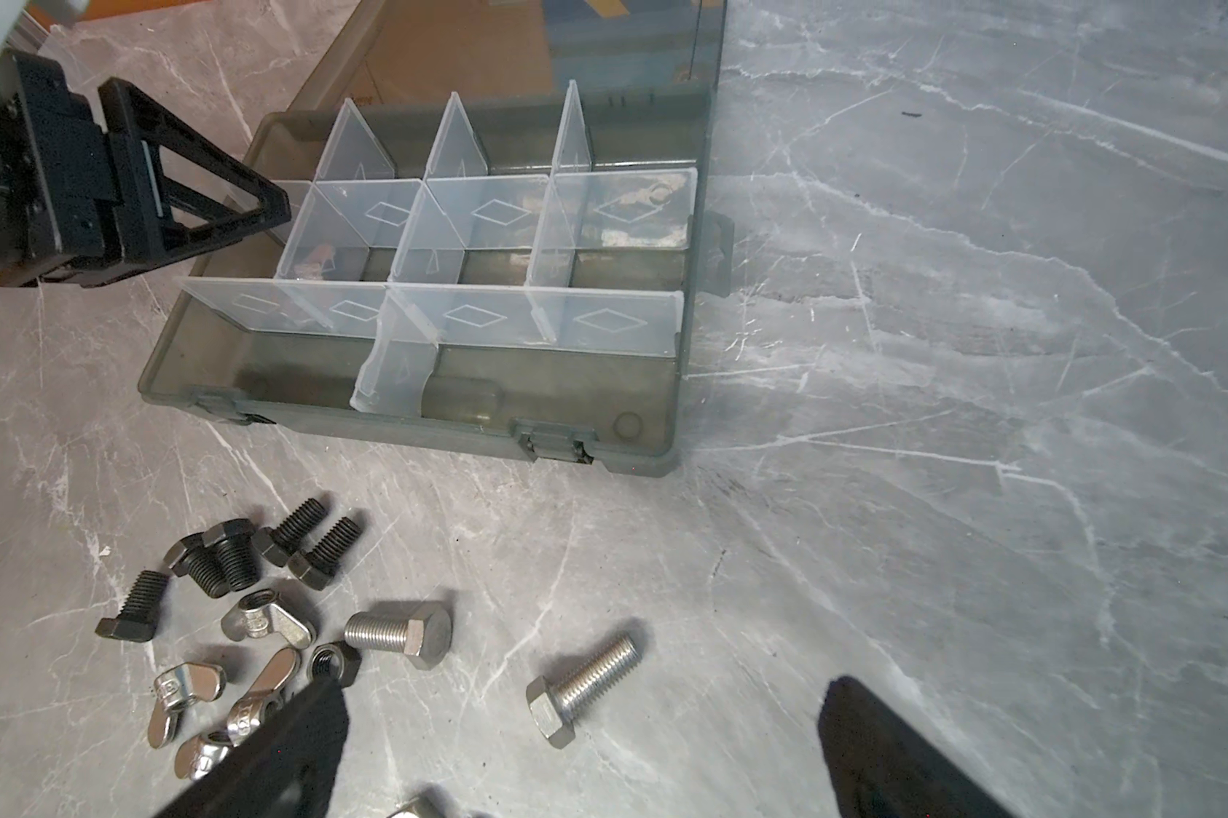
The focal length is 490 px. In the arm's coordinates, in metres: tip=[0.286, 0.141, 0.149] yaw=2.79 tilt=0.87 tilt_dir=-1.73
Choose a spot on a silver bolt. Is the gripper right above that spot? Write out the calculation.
Silver bolt: pixel (563, 703)
Spot straight below the gripper: (646, 660)
Offset right in the image ≈ -0.034 m
Offset up in the image ≈ -0.015 m
Image right, in the arm's axes = (cos(yaw), sin(yaw)) = (cos(2.79), sin(2.79)) = (-0.939, 0.344)
Image up, in the arm's axes = (-sin(yaw), cos(yaw)) = (-0.344, -0.939)
Move = offset right × image right + offset up × image up = -0.034 × (-0.939, 0.344) + (-0.015) × (-0.344, -0.939) = (0.037, 0.002) m
Target = tip + move = (0.286, 0.141) + (0.037, 0.002) = (0.323, 0.143) m
Length of the move = √(0.037² + 0.002²) = 0.037 m
Lined up (within 0.02 m)? 0.037 ≥ 0.02, so no
